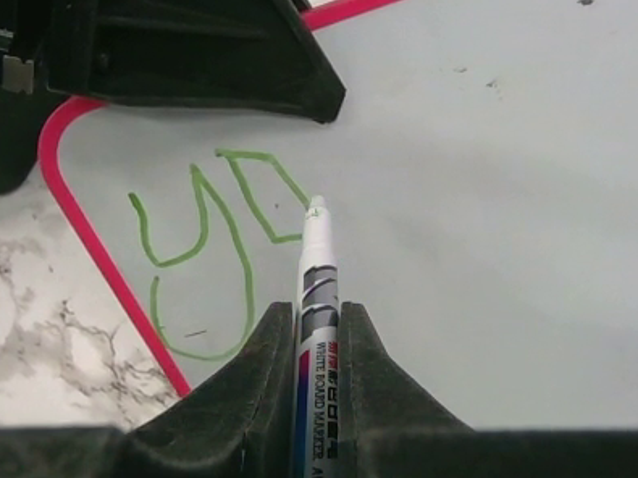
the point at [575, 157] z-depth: 0.22 metres
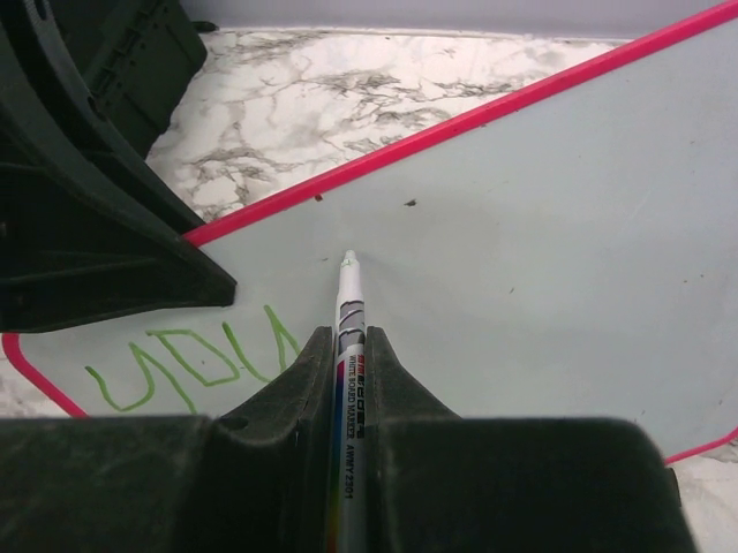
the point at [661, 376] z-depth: 0.26 metres
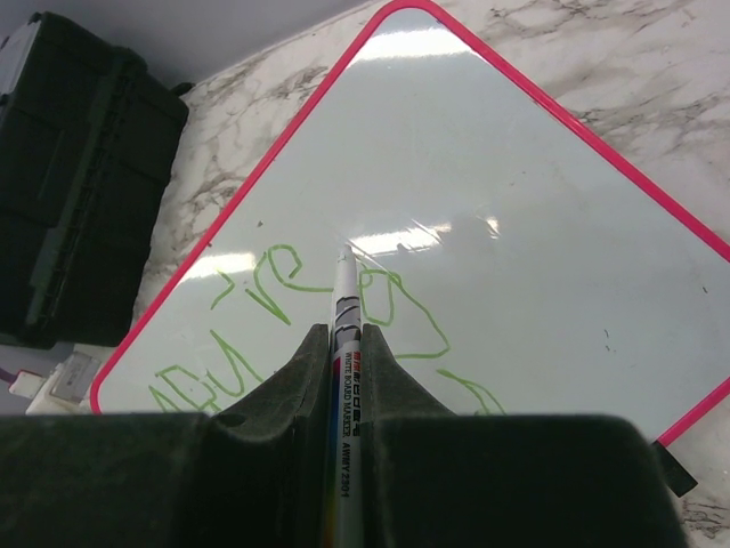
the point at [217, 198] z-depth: 0.59 metres
